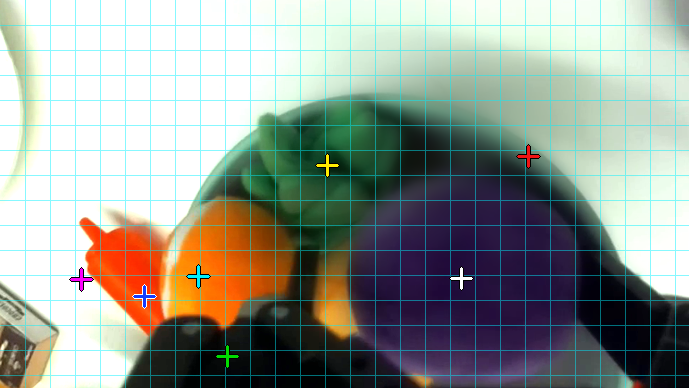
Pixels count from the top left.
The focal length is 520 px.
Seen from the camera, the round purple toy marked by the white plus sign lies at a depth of 149 millimetres.
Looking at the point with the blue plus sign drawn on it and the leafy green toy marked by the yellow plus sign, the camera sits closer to the leafy green toy marked by the yellow plus sign.
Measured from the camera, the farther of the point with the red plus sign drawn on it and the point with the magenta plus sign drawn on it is the point with the magenta plus sign drawn on it.
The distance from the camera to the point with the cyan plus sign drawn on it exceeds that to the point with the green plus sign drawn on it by 71 millimetres.
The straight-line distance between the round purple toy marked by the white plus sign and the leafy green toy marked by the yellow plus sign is 68 millimetres.
